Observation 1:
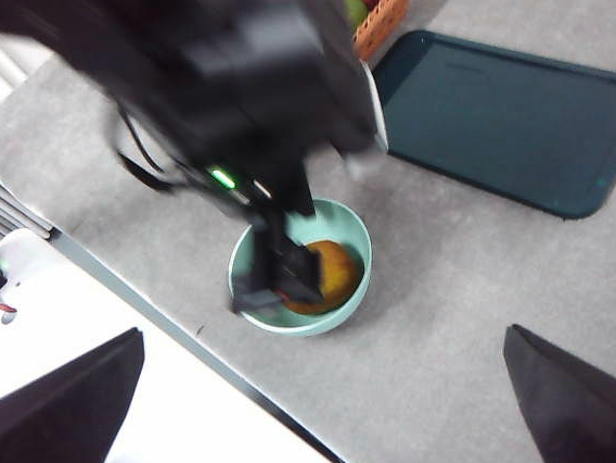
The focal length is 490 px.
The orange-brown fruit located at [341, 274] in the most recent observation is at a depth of 389 millimeters.
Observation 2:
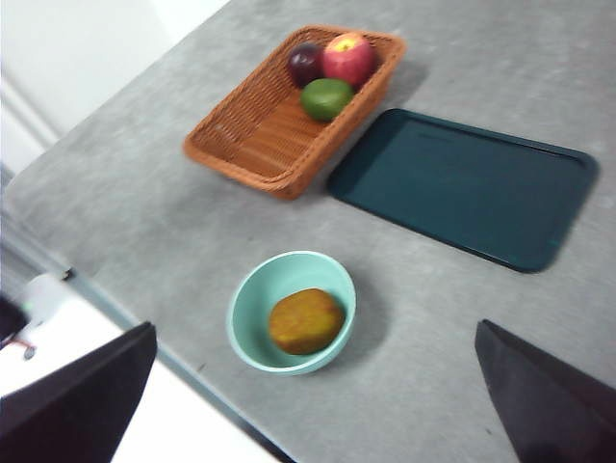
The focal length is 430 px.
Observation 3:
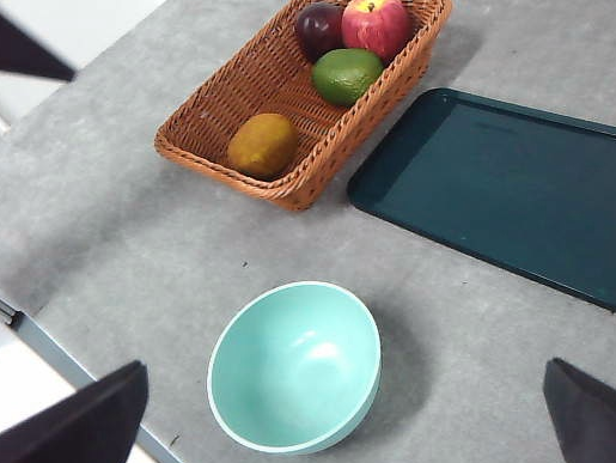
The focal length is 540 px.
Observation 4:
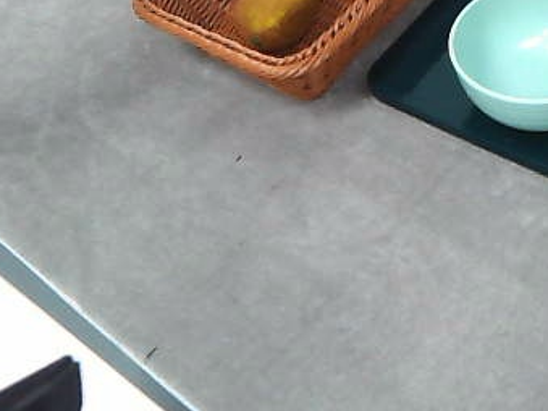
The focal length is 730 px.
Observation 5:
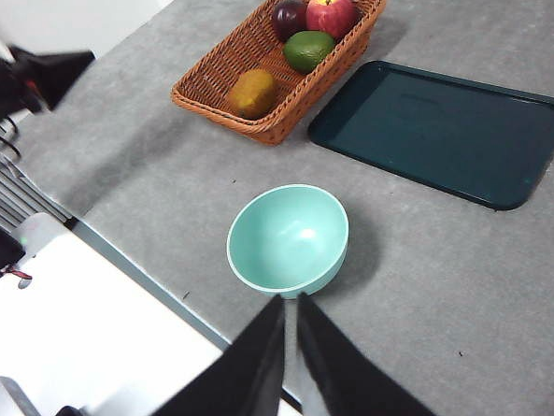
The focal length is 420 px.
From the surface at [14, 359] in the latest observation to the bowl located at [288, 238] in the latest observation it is 325 millimeters.
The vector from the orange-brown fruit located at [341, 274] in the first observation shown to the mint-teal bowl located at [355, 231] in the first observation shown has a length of 39 millimeters.
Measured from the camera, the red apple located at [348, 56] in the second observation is 566 millimeters away.
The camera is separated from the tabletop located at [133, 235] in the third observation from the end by 562 millimeters.
